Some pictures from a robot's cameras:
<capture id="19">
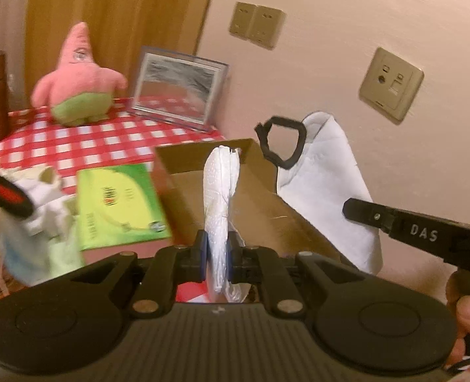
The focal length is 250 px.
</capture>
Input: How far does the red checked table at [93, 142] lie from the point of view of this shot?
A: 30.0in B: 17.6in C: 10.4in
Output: B: 17.6in
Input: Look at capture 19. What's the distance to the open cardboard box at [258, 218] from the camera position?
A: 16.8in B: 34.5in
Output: A: 16.8in
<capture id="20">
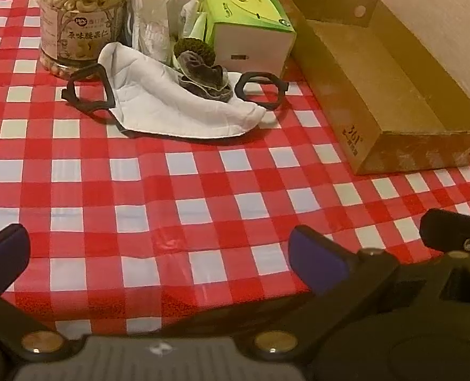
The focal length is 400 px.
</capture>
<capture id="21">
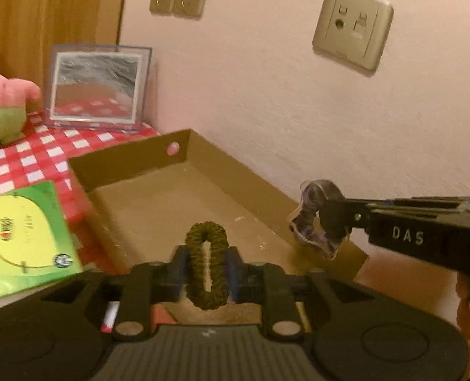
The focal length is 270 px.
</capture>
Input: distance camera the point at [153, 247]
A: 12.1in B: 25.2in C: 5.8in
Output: A: 12.1in
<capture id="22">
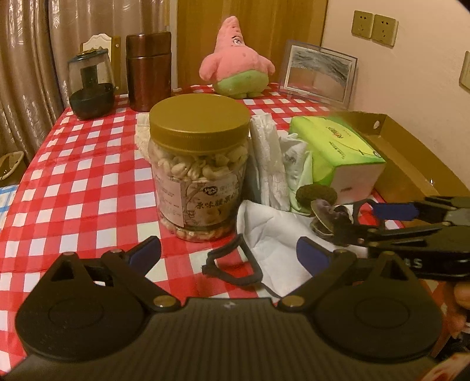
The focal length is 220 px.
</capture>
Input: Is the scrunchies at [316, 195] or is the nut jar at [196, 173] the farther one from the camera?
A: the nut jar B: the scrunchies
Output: B: the scrunchies
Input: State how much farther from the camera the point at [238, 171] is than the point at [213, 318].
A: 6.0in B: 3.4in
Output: A: 6.0in
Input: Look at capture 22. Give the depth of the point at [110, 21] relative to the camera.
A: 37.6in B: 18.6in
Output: A: 37.6in
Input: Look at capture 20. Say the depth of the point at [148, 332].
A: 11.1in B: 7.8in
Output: A: 11.1in
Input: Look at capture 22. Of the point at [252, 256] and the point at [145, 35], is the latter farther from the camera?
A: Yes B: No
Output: A: Yes
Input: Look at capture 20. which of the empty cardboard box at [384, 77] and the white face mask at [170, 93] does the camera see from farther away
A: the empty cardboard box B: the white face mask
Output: A: the empty cardboard box
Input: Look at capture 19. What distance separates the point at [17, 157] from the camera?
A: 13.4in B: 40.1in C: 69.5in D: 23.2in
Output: A: 13.4in
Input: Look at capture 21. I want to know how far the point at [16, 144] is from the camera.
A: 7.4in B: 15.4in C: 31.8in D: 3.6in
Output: B: 15.4in
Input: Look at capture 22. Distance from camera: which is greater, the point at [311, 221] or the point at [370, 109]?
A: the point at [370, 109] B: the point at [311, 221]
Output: A: the point at [370, 109]
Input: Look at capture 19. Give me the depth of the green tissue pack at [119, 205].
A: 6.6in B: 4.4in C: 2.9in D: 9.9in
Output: D: 9.9in
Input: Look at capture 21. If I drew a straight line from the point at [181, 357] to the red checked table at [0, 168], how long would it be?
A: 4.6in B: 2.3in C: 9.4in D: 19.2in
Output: D: 19.2in
